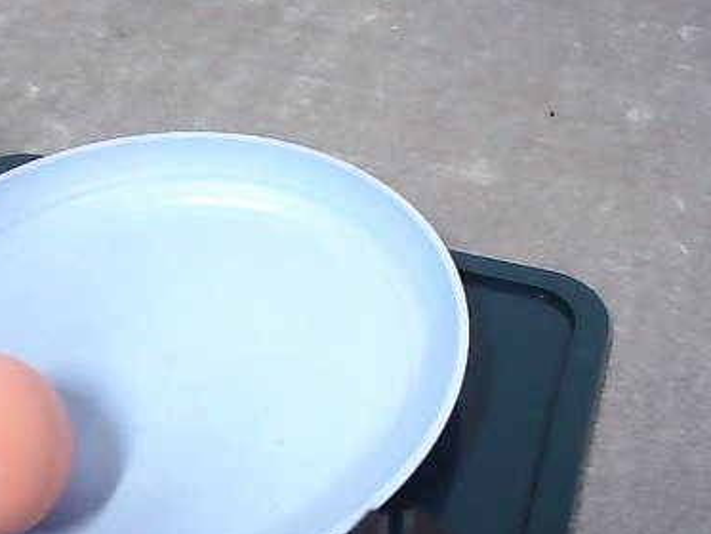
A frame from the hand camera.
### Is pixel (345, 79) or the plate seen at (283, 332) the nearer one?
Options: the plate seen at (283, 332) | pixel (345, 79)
the plate seen at (283, 332)

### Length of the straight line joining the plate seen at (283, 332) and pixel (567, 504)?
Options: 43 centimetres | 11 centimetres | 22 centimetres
11 centimetres

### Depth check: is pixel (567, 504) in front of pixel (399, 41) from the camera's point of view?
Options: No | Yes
Yes

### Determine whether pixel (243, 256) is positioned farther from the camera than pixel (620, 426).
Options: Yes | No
Yes

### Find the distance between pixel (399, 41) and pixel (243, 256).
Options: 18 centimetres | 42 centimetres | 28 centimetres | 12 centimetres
18 centimetres

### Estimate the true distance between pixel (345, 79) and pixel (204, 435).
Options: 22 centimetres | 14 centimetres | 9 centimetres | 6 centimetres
22 centimetres

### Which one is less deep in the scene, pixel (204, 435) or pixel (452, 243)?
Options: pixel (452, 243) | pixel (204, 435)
pixel (204, 435)

